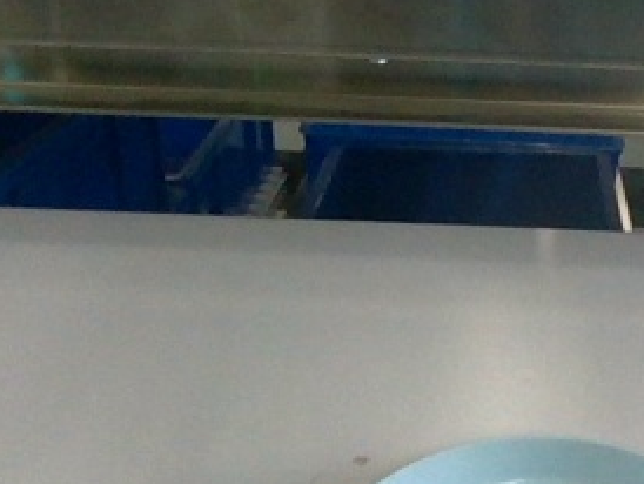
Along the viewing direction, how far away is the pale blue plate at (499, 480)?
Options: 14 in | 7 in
14 in
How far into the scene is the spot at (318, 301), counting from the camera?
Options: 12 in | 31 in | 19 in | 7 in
19 in
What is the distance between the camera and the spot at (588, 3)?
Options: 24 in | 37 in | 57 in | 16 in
16 in
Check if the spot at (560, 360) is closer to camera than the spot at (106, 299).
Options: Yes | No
Yes
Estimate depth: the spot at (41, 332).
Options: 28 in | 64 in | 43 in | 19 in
19 in
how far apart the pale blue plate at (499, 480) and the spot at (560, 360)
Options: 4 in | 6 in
4 in
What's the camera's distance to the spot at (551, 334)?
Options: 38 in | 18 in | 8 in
18 in
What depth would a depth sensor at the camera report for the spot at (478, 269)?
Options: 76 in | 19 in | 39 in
19 in
